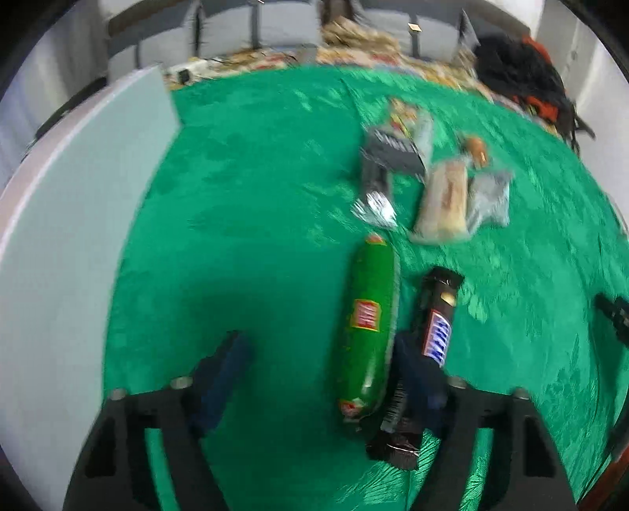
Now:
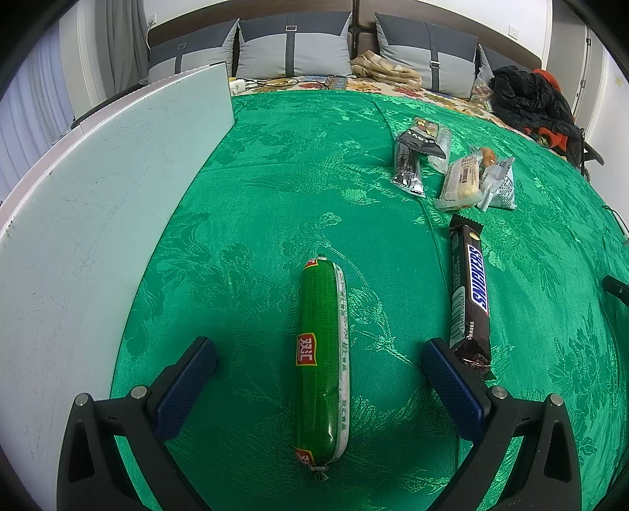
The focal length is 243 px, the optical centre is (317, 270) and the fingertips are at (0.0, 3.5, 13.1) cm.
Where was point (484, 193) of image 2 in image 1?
[471, 216]
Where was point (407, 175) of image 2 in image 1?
[374, 197]
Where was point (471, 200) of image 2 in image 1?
[454, 241]
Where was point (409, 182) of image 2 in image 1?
[376, 206]
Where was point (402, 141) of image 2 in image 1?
[371, 155]
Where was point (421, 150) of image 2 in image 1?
[393, 169]
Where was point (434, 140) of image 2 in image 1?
[411, 143]
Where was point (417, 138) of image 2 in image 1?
[390, 146]
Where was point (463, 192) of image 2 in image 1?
[446, 226]
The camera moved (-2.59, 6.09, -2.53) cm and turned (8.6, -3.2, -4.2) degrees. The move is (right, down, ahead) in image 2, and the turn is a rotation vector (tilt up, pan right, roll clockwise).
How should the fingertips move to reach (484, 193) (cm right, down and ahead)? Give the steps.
Match in image 1: (471, 216)
Lens distortion: too large to triangulate
Depth by eye ≈ 17.6 cm
Right of the camera ≈ 15.4 cm
Down from the camera ≈ -7.0 cm
From the fingertips = (right, down, depth) − fingertips = (15.4, -7.0, 17.6) − (0.0, 3.5, 13.1) = (15.4, -10.5, 4.5) cm
Between the fingers? no
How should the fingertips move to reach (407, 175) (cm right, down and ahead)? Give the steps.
Match in image 1: (374, 197)
Lens distortion: too large to triangulate
Depth by eye ≈ 18.8 cm
Right of the camera ≈ 7.8 cm
Down from the camera ≈ -8.2 cm
From the fingertips = (right, down, depth) − fingertips = (7.8, -8.2, 18.8) − (0.0, 3.5, 13.1) = (7.8, -11.7, 5.7) cm
Between the fingers? no
